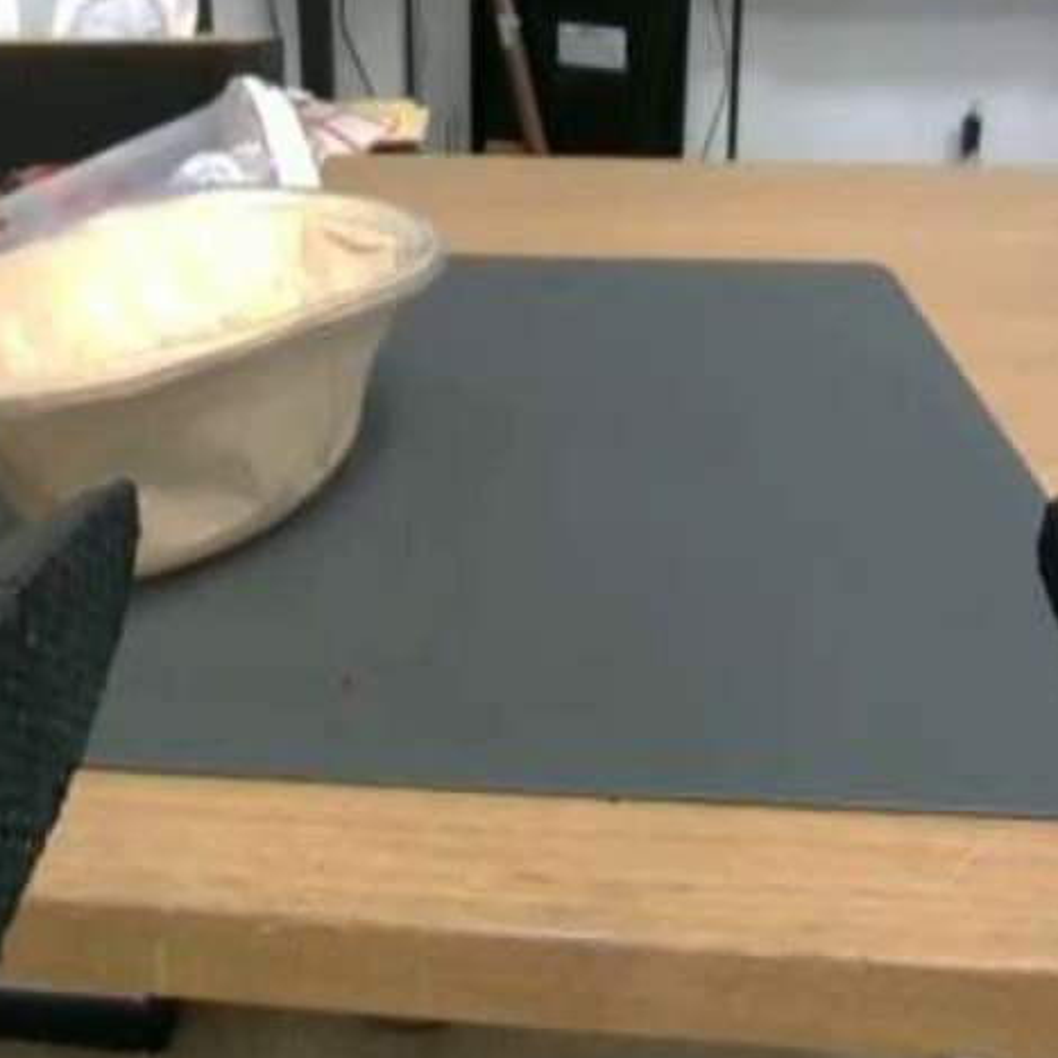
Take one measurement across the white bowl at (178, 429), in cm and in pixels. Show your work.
Real span ≈ 13.3 cm
Edge pixels: (119, 206), (212, 554)
Apparent span = sqrt((212 - 119)^2 + (554 - 206)^2) = 360 px
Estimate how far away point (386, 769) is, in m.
0.282
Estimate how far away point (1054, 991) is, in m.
0.227
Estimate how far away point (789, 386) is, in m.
0.475
